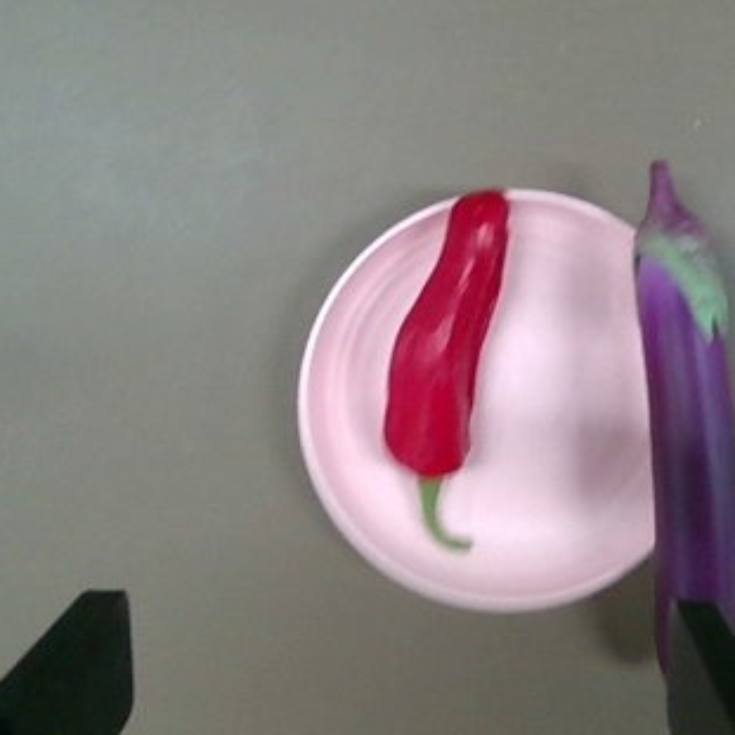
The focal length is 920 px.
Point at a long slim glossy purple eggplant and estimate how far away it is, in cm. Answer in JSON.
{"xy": [679, 294], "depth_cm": 37.3}
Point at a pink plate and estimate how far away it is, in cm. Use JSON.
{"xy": [549, 497], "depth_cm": 45.9}
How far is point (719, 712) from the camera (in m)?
0.119
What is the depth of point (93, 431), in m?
0.453
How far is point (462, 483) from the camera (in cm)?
45.5
